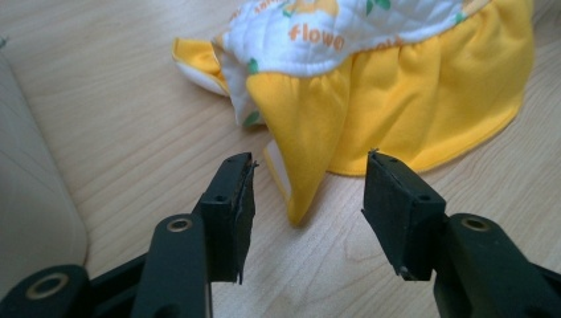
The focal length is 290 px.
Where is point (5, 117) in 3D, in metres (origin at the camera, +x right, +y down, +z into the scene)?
(-0.139, -0.021, 0.145)

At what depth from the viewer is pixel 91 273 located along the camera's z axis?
14.0 centimetres

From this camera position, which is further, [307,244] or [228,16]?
[228,16]

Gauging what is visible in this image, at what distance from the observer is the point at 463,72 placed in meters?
0.165

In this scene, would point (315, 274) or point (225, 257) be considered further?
point (315, 274)

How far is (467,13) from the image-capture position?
16.0 cm

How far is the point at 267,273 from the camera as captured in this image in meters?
0.136

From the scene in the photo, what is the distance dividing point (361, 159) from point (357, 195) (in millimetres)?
22

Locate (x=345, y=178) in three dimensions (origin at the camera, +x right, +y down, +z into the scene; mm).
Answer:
(37, 11, 163)

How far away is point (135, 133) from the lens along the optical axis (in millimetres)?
190

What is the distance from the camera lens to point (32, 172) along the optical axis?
130 mm

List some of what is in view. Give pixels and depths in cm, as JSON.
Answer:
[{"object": "yellow skirt", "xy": [301, 192], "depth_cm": 13.4}]

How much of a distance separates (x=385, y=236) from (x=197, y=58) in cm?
18.3

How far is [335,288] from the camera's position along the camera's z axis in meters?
0.131

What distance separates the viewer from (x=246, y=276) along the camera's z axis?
136 mm

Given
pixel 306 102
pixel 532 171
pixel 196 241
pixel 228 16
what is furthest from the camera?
pixel 228 16

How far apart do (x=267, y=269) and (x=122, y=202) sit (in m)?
0.091

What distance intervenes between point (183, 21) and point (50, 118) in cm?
13.7
